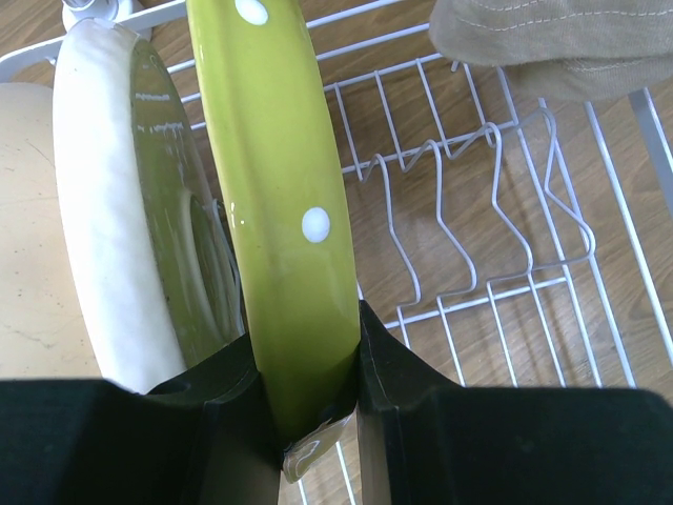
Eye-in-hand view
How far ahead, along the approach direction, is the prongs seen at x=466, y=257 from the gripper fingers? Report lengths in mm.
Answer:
About 105 mm.
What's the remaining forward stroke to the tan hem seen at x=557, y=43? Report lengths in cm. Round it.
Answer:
5 cm or so.
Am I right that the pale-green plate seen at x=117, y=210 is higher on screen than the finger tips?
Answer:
Yes.
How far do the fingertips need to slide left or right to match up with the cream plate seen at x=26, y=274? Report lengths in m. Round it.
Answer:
0.09 m left, roughly.
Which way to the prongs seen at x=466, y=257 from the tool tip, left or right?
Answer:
Should be right.
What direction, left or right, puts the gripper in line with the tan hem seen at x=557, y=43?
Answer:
Confirmed: right.
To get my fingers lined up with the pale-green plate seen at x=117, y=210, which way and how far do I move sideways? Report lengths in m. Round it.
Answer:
Something like 0.05 m left.
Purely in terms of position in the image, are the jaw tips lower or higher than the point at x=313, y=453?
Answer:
The jaw tips are higher in the image.
